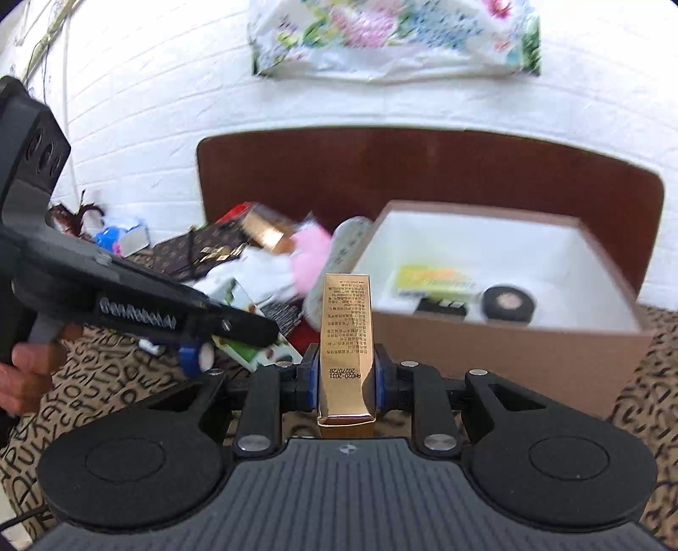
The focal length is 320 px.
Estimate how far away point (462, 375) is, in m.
0.254
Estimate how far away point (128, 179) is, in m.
0.661
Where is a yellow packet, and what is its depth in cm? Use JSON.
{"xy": [432, 280], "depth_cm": 45.4}
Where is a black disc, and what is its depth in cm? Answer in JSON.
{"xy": [508, 303], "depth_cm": 39.1}
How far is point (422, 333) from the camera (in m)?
0.241
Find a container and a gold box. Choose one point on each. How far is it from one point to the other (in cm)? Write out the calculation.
Container: at (508, 359), depth ≈ 22.8 cm
Gold box: at (345, 335), depth ≈ 12.7 cm
Offset across the image ≈ 13.9 cm
Depth offset = 22.8 - 12.7 = 10.1 cm
Straight-line distance = √(offset across the image² + depth offset²) = √(13.9² + 10.1²) = 17.2 cm
